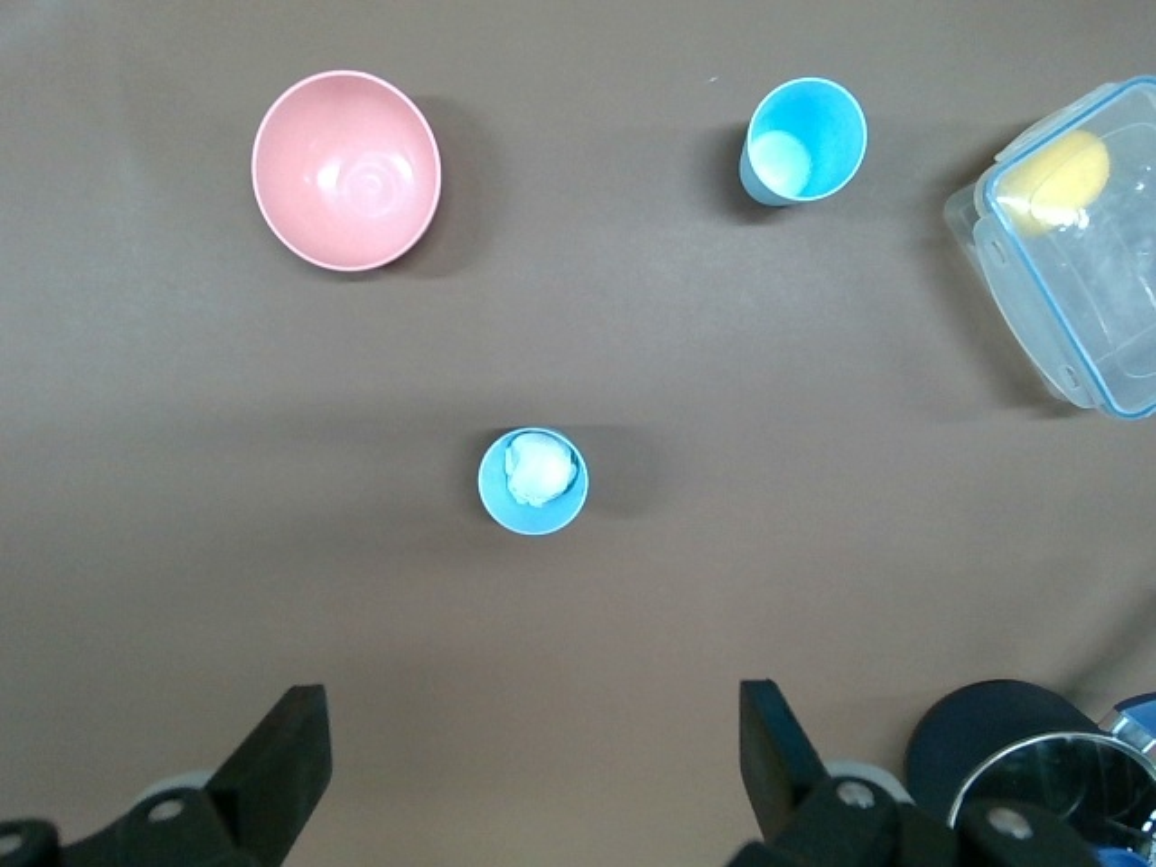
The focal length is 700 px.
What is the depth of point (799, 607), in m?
0.578
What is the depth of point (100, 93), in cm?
53.3
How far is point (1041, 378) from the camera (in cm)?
54.1
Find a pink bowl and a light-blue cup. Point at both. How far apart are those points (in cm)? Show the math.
Pink bowl: pixel (347, 163), depth ≈ 52.4 cm
Light-blue cup: pixel (804, 145), depth ≈ 51.4 cm
Offset across the image ≈ 34.1 cm
Depth offset = 52.4 - 51.4 = 1.0 cm
Total distance = sqrt(offset across the image^2 + depth offset^2) = sqrt(34.1^2 + 1.0^2) = 34.1 cm
